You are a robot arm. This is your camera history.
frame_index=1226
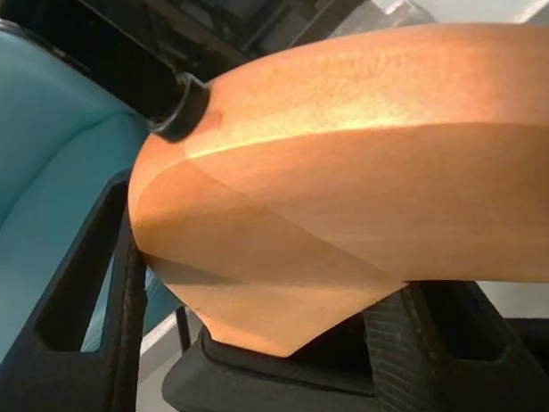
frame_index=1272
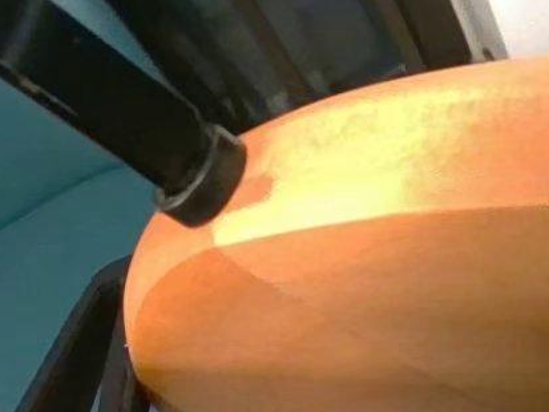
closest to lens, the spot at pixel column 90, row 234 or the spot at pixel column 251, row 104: The spot at pixel column 90, row 234
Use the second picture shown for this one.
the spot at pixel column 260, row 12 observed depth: 42.9 inches
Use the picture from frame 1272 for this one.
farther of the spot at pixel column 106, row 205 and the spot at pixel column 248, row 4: The spot at pixel column 248, row 4
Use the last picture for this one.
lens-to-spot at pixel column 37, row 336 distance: 29.9 inches
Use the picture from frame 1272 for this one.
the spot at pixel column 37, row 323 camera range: 30.3 inches
